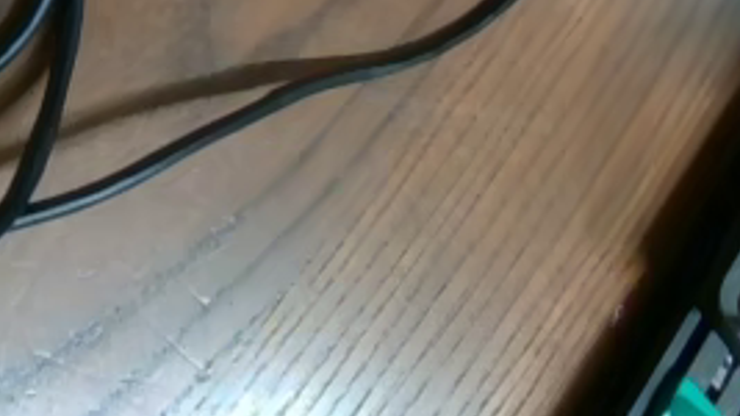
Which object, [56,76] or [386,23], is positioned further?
[386,23]

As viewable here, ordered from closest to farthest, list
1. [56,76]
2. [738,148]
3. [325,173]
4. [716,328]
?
[56,76]
[325,173]
[716,328]
[738,148]

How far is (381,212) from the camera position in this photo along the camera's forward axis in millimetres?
248

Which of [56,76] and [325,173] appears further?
[325,173]

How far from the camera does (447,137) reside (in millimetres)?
258

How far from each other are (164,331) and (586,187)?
0.468 feet

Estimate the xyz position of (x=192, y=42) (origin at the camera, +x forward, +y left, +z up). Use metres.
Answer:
(0.217, 0.042, 0.040)

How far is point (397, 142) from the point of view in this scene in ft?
0.82

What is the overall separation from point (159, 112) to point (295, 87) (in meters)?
0.04

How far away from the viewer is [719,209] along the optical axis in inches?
12.53

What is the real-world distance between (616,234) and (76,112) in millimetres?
177

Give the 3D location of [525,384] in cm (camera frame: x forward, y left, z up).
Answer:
(28.0, -4.8, -5.5)

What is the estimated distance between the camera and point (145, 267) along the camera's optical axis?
0.21 metres

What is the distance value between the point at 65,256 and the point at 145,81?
0.145ft

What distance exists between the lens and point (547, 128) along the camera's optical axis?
27.8cm

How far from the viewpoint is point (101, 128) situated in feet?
0.68

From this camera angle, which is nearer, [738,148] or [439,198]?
[439,198]

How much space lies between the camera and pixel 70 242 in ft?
0.68

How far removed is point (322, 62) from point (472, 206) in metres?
0.06

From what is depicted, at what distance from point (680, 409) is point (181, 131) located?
0.17 meters

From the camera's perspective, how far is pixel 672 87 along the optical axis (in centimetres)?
30.7

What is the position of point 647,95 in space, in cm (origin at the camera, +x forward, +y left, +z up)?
(30.0, -9.3, 3.8)

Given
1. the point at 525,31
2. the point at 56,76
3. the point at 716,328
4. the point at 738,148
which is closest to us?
the point at 56,76
